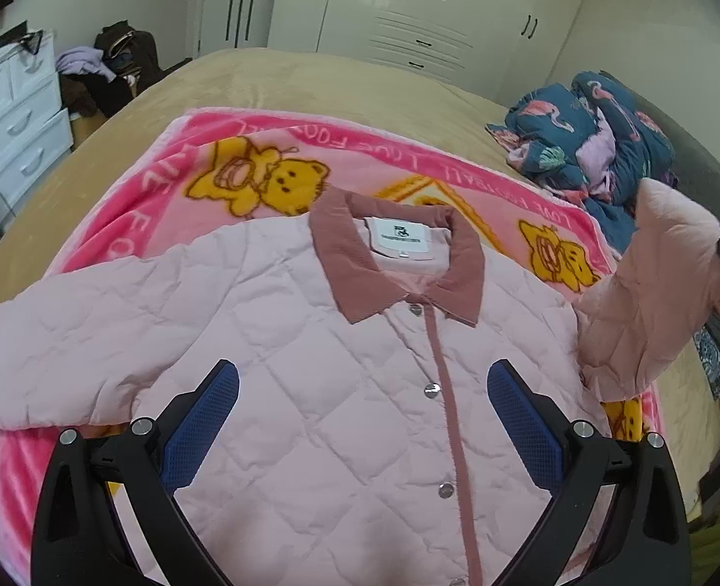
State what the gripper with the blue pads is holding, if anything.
The gripper isn't holding anything, as its jaws are open with nothing gripped between them.

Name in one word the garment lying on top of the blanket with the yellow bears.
Jacket

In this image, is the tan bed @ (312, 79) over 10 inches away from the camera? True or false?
True.

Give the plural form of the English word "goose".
The plural of "goose" is "geese".

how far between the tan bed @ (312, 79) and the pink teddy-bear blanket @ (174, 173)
Roughly 28.4 inches.

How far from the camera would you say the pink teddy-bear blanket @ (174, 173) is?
Roughly 14.6 inches.

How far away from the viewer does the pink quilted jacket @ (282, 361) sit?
Roughly 10.3 inches.

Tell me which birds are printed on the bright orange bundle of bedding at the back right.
The bundle of bedding is dark teal rather than bright orange, and the birds printed on it are flamingos.

